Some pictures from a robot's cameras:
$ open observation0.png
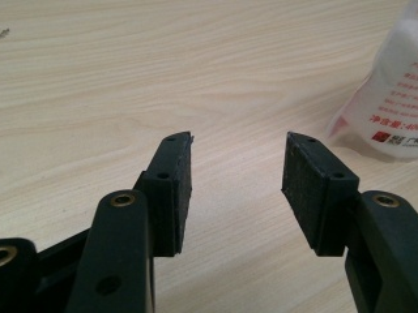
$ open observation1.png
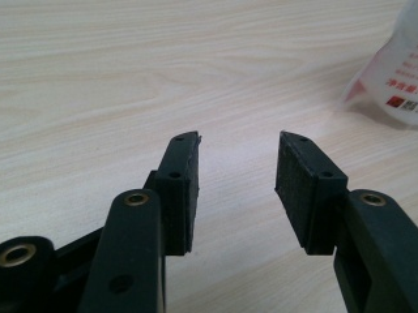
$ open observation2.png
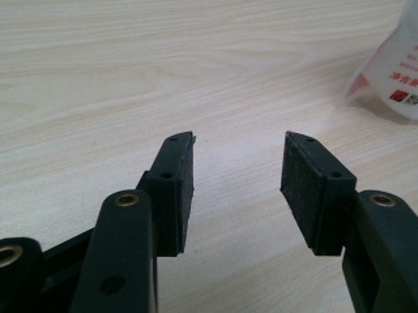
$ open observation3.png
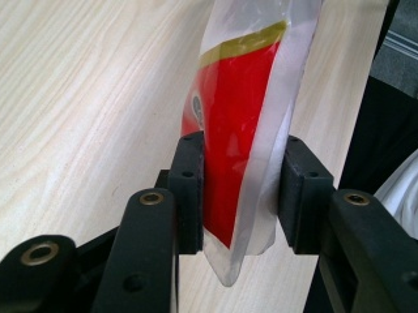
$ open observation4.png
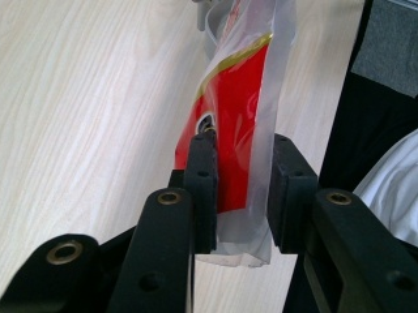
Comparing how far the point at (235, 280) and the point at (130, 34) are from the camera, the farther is the point at (130, 34).
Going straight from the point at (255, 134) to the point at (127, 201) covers 26 cm.
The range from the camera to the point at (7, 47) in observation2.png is 20 cm.
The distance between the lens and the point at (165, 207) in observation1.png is 8 cm.
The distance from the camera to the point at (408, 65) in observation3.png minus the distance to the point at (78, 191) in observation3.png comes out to 90 cm.
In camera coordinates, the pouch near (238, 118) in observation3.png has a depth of 9 cm.
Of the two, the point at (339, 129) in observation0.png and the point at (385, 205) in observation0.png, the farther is the point at (339, 129) in observation0.png.
